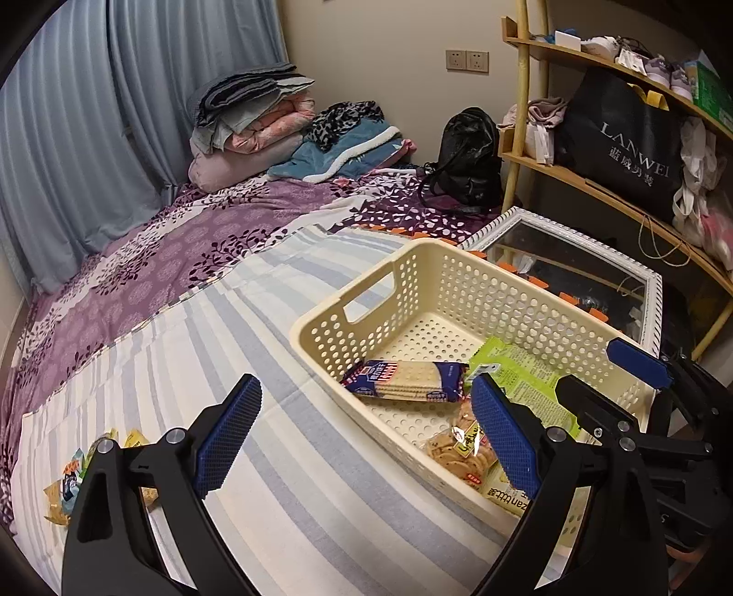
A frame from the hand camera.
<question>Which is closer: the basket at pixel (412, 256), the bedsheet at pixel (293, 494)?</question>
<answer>The bedsheet, I think.</answer>
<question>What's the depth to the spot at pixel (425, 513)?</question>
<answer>Around 18.8 cm.</answer>
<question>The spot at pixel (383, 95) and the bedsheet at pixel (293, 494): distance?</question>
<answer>Close to 135.9 cm.</answer>
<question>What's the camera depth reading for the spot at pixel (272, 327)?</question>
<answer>That's 38.2 cm.</answer>
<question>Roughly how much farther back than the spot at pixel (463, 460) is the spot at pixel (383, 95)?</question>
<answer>Close to 82.2 cm.</answer>
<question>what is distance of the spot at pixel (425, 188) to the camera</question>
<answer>Roughly 91.5 cm from the viewpoint.</answer>
